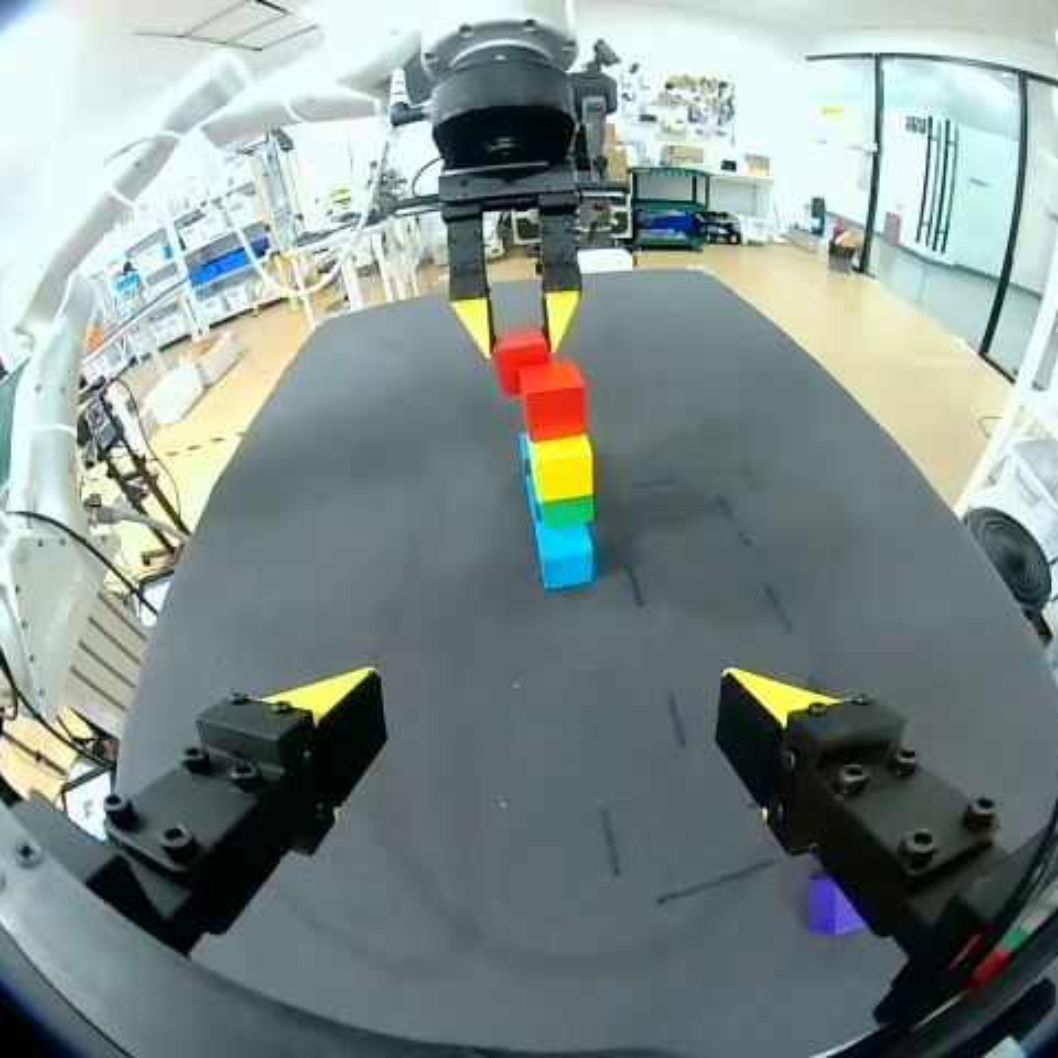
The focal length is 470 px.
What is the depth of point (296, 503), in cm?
35.3
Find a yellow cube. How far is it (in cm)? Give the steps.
Pixel: (560, 461)
Endpoints: (558, 440), (567, 499)
Apparent span = √((567 − 558)² + (499 − 440)²) = 60 px
True span ≈ 3.2 cm
Depth = focal length × true span ÷ apparent span = 470 × 3.2 ÷ 60 = 25.1 cm
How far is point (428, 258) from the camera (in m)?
3.391
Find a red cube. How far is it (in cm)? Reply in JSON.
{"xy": [549, 391], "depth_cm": 22.0}
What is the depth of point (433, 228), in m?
3.269
